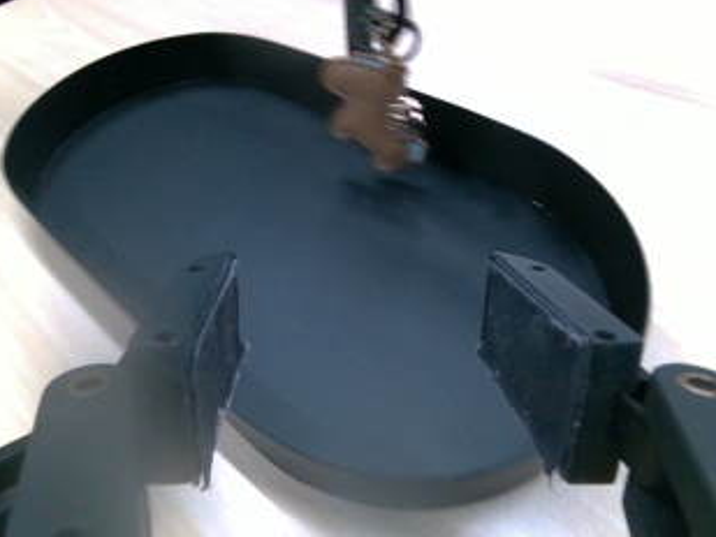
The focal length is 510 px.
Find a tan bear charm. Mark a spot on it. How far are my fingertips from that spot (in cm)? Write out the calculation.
Where the fingertips would meet: at (358, 288), depth ≈ 11.2 cm
Tan bear charm: at (376, 119), depth ≈ 21.6 cm
Ahead = object depth − fingertip depth = 21.6 − 11.2 = 10.4 cm
Right of the fingertips ≈ 1.6 cm
Down from the fingertips ≈ -6.7 cm
Straight-line distance = √(ahead² + right² + down²) = √(10.4² + 1.6² + (-6.7)²) = 12.5 cm
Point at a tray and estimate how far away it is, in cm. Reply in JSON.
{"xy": [177, 163], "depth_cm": 26.2}
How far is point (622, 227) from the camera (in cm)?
17.0
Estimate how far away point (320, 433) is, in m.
0.162
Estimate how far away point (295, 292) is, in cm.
19.9
